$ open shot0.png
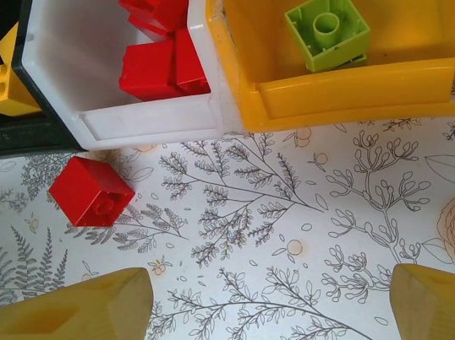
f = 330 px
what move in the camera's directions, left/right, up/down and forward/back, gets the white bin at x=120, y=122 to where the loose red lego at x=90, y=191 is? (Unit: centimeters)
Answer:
Left: 2.4 centimeters / down: 4.4 centimeters / forward: 0.9 centimeters
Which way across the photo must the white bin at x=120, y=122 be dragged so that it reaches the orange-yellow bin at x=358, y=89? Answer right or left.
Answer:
Right
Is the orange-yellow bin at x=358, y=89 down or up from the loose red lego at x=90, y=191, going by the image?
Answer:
Up
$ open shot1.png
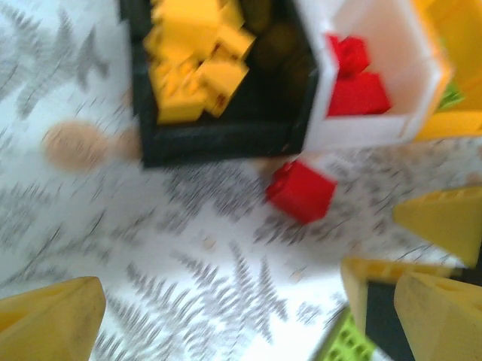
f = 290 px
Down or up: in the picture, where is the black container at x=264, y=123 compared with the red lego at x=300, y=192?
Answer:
Up
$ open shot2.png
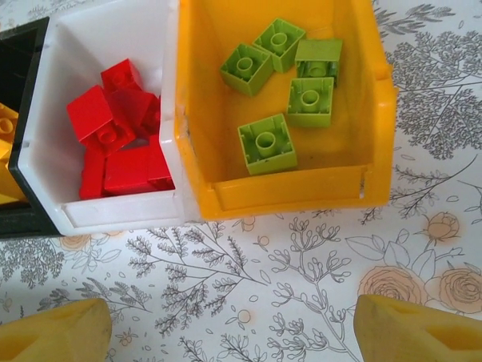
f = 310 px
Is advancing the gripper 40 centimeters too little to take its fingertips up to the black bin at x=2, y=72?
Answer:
No
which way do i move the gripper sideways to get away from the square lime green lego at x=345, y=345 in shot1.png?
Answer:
Left
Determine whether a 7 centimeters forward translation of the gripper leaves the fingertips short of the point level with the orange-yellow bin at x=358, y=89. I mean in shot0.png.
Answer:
Yes
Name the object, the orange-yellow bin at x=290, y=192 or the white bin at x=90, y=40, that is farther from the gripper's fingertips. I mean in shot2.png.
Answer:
The white bin
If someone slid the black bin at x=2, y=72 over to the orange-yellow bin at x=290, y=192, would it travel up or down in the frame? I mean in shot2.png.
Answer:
Down
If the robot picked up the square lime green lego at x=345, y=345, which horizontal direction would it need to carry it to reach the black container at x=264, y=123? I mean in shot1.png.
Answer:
Left
